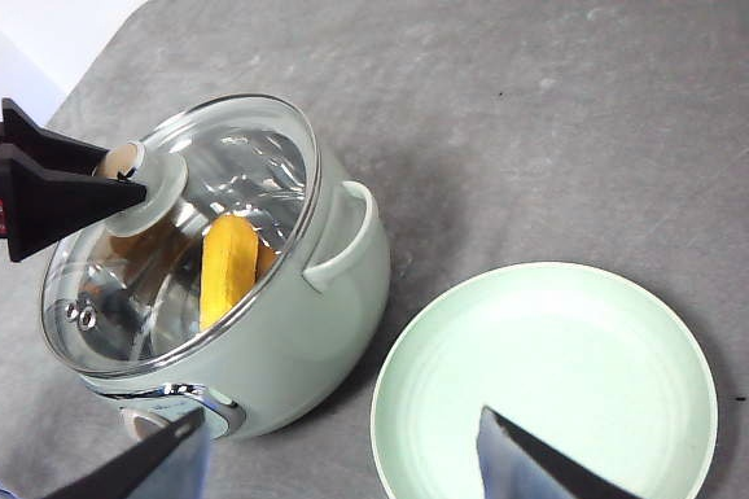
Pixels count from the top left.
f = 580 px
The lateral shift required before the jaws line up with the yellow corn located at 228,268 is 8.6 cm left.
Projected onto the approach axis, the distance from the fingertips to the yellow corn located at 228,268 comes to 30.3 cm.
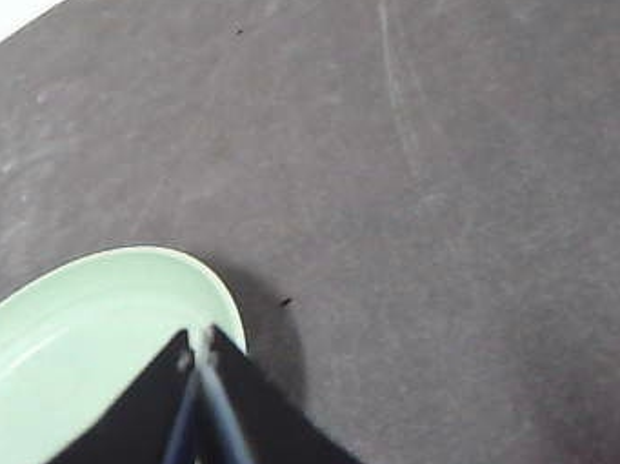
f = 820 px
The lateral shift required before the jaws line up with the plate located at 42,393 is 6.6 cm left.
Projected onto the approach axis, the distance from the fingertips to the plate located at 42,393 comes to 17.8 cm.
